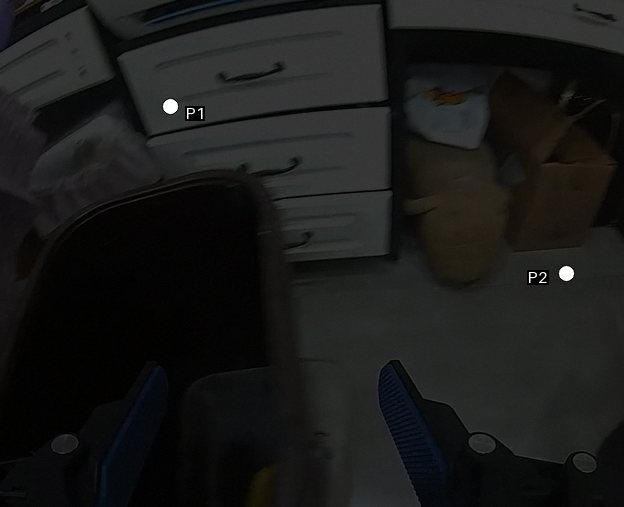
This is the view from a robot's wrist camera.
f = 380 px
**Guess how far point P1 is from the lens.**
About 61.0 centimeters from the camera.

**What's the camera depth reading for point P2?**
About 83.8 centimeters.

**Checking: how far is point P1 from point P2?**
My estimate is 98.8 centimeters.

